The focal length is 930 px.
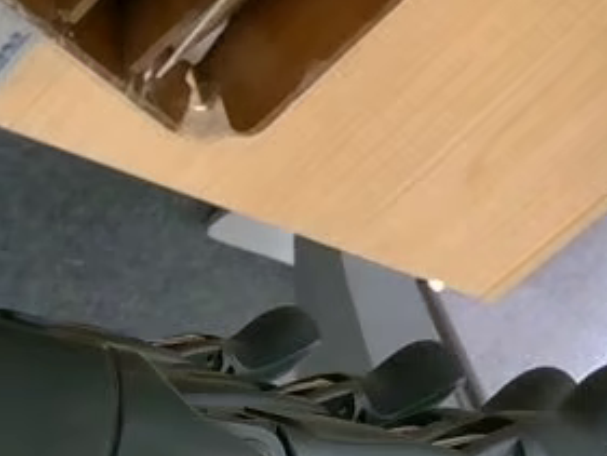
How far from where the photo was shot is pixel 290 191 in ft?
1.81

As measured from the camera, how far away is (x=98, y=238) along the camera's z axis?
69.56 inches

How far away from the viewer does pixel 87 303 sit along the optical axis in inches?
75.40

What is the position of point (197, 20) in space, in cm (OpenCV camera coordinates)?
(-3.1, -6.3, 28.2)

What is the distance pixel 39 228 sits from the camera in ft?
5.54

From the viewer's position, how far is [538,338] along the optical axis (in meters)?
2.82

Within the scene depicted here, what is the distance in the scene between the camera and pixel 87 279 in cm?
185.4

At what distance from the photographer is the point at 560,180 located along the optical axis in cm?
63.1

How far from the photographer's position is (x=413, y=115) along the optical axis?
1.743ft

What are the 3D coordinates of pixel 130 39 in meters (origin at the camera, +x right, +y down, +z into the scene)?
(-0.052, -0.059, 0.292)

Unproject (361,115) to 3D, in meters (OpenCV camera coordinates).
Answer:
(0.034, -0.063, 0.518)

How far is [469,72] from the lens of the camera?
51.6 cm
